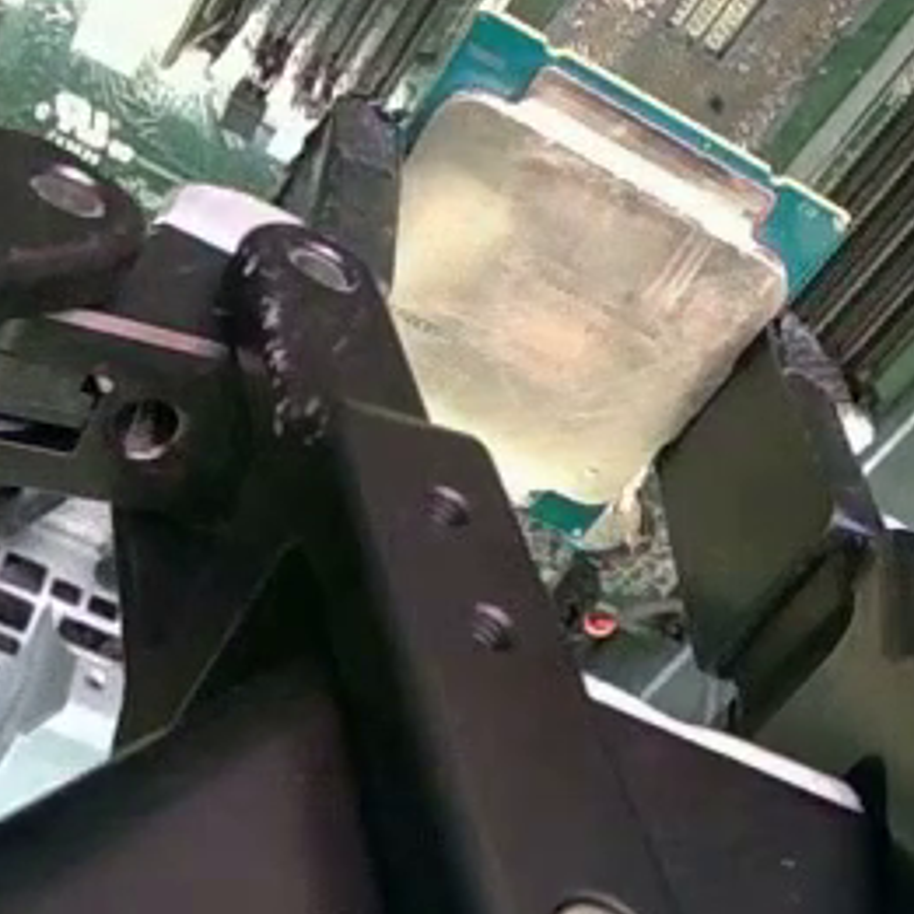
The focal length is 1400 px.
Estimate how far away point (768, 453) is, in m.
0.139
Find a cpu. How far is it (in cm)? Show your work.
Position in the image: (597, 253)
Edges: (400, 184), (718, 381)
Apparent span = sqrt((718 - 400)**2 + (381 - 184)**2) = 374 px
Real span ~ 4.1 cm
Distance = focal length * real span / apparent span = 1400 * 4.1 / 374 = 15.3 cm
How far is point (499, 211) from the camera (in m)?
0.140
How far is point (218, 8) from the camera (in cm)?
25.1
